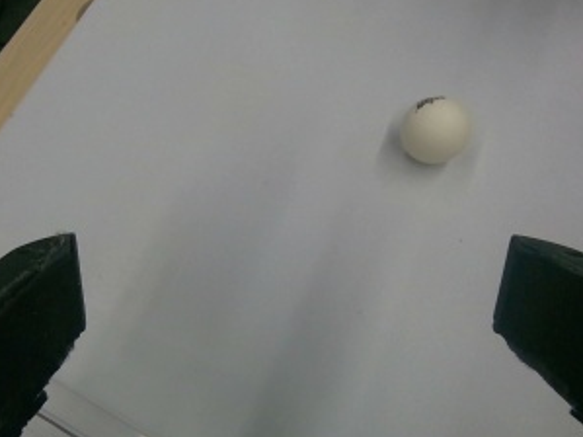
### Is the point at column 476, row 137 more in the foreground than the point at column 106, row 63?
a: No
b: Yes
b: Yes

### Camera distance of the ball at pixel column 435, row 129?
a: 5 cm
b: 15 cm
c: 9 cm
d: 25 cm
d: 25 cm

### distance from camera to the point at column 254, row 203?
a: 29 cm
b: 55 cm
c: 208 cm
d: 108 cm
a: 29 cm

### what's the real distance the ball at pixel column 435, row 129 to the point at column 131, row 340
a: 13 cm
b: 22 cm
b: 22 cm

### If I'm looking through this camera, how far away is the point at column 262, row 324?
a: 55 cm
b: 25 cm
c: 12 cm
b: 25 cm

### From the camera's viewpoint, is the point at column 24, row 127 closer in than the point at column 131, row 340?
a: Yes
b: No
b: No

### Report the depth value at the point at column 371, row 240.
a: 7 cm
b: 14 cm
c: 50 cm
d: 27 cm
d: 27 cm

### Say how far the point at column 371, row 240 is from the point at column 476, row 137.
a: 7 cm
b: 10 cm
b: 10 cm

